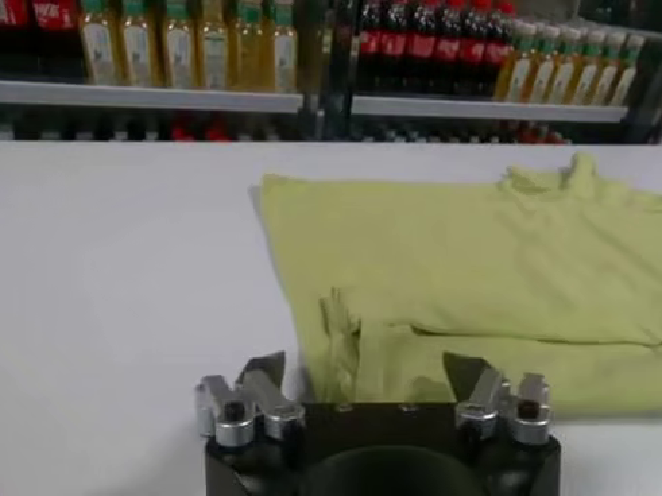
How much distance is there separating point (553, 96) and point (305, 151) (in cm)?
99.8

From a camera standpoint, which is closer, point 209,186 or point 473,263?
point 473,263

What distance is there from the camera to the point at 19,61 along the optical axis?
844 mm

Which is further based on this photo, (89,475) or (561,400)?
(561,400)

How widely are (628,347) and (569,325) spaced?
3.7cm

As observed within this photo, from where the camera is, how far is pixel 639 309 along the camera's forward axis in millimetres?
319

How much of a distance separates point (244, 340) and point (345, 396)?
66 millimetres

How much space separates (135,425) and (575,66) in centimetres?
135.6

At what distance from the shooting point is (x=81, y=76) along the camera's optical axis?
2.904 feet

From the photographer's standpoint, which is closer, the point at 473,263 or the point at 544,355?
the point at 544,355

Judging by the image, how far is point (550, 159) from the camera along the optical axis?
23.56 inches

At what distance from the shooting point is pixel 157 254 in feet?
1.038

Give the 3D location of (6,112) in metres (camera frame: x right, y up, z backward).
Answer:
(-0.739, 0.308, -1.023)

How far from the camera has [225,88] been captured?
0.965 m

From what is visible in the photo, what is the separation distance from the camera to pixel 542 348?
0.272 metres

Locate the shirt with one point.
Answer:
(515, 270)

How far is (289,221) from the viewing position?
374 mm

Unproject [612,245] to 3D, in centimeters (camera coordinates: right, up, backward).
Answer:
(25.9, 0.2, -40.0)
